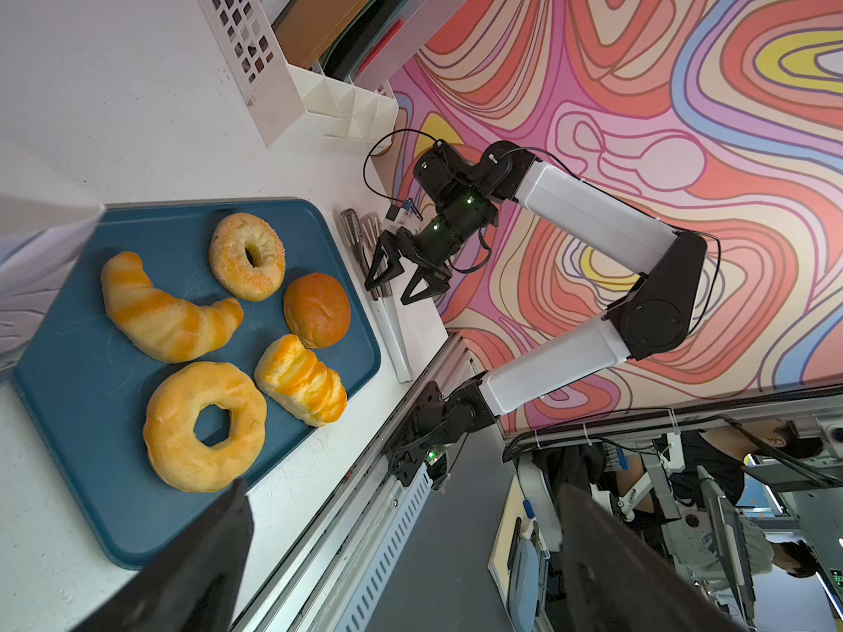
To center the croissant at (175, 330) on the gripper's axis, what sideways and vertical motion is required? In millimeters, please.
The alignment correction needed for the croissant at (175, 330) in the gripper's frame is 188 mm left and 59 mm down.
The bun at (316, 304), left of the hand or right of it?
It's left for the bun at (316, 304).
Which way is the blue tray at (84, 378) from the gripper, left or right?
Should be left.
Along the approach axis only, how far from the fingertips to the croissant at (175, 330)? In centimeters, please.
Still 19.6 cm.
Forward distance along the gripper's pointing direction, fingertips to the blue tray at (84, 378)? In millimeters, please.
It's 158 mm.
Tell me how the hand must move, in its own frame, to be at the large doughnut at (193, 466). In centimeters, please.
Move 16.8 cm left, 14.6 cm down and 14.1 cm forward.
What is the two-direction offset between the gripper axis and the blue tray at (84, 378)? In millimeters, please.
To center the blue tray at (84, 378) on the tool axis, the gripper moves 241 mm left and 76 mm down.
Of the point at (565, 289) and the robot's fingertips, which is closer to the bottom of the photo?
The robot's fingertips are closer to the bottom edge than the point at (565, 289).
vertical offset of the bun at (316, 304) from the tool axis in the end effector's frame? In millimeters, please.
The gripper's vertical error to the bun at (316, 304), expressed in its own frame, is 101 mm down.
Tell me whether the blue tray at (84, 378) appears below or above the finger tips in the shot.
In the shot, the blue tray at (84, 378) is above the finger tips.
